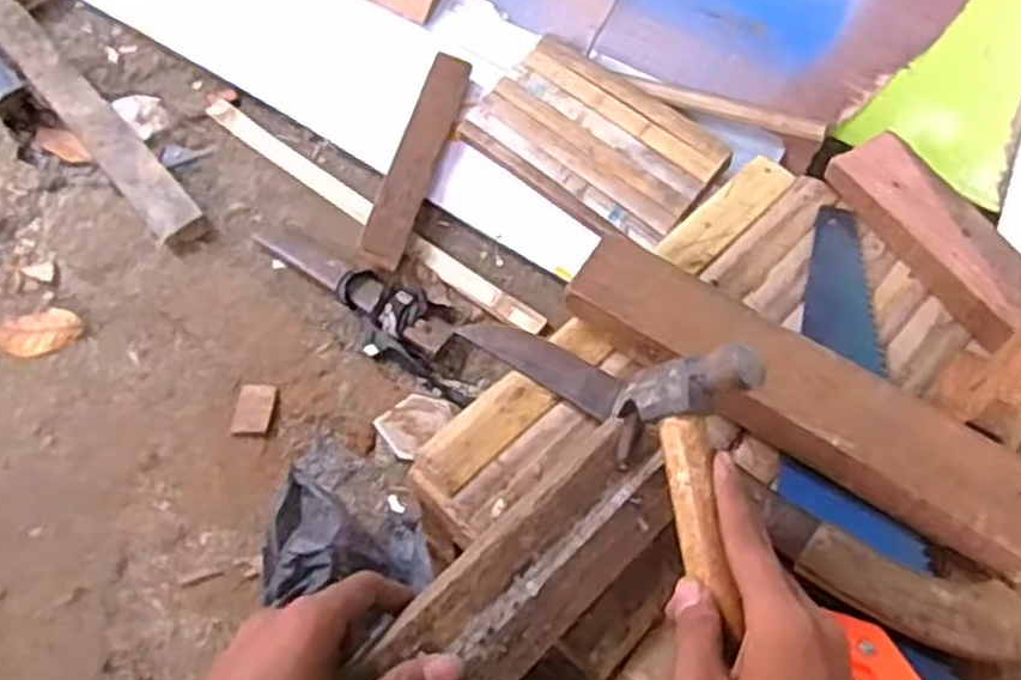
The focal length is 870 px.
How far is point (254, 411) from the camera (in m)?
0.971
